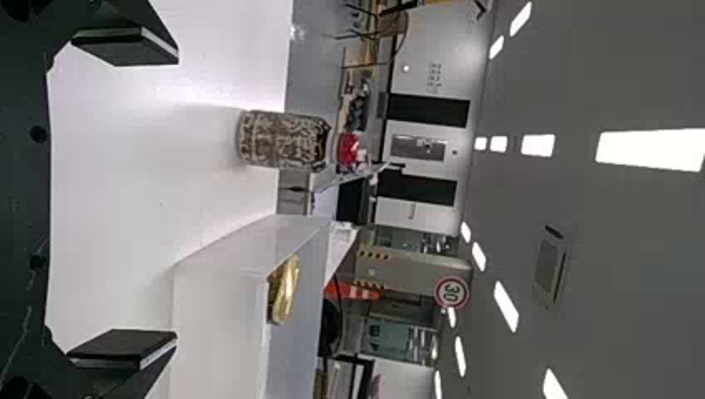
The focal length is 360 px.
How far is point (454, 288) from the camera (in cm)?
505.9
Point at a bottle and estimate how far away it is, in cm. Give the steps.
Pixel: (281, 138)
Endpoints: (236, 135), (327, 145)
Span in the image = √((327 - 236)² + (145 - 135)²) = 92 px
Actual span ≈ 10.4 cm
Distance = focal length × actual span / span in the image = 360 × 10.4 / 92 = 40.7 cm
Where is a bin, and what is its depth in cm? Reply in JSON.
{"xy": [216, 308], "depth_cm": 31.7}
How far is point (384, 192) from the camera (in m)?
10.08
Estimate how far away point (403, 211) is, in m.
10.07
